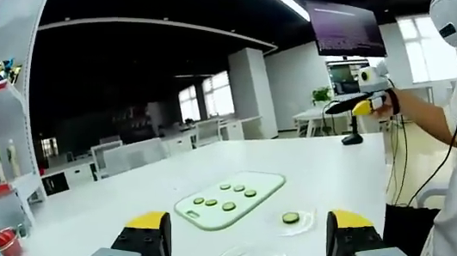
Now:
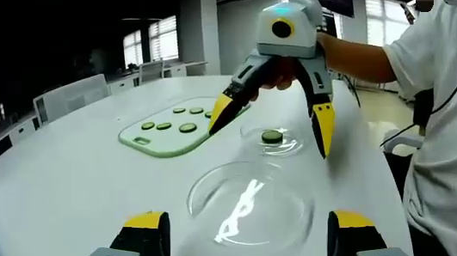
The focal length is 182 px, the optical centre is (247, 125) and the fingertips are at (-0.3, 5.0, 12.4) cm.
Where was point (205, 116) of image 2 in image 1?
[244, 195]
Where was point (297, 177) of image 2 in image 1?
out of view
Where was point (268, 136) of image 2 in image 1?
[286, 218]
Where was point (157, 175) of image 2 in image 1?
[200, 245]
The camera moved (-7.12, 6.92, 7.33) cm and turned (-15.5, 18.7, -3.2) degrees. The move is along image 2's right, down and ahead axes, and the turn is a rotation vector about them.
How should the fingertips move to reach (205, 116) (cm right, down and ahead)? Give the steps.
Match in image 1: (244, 195)
Lens distortion: too large to triangulate
Depth by eye ~ 36.4 cm
Right of the camera = (x - centre x) * depth / focal length = (205 - 247) * 36.4 / 182 = -8.4 cm
Down from the camera = (y - centre y) * depth / focal length = (116 - 125) * 36.4 / 182 = -1.8 cm
Offset = (right, down, depth) - fingertips = (-8.4, -1.8, 36.4) - (-0.3, 5.0, 12.4) = (-8.1, -6.8, 24.0) cm
If I closed now, would that point be between the fingertips? no
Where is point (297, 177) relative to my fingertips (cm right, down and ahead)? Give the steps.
Match in image 1: out of view, so can't triangulate
Depth by eye ~ 18.9 cm
Right of the camera ~ 5.5 cm
Down from the camera ~ 5.7 cm
Offset = (right, down, depth) - fingertips = (5.5, 5.7, 18.9) - (-0.3, 5.0, 12.4) = (5.8, 0.7, 6.5) cm
If I closed now, would that point be between the fingertips? no
